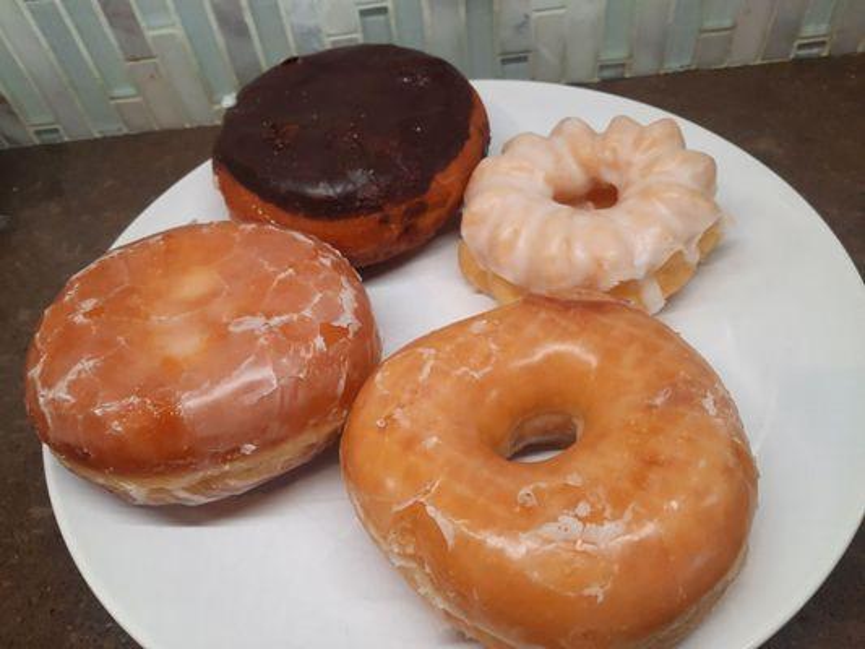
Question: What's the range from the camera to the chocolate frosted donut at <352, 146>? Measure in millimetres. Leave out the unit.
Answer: 460

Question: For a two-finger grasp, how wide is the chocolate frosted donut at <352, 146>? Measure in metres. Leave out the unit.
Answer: 0.093

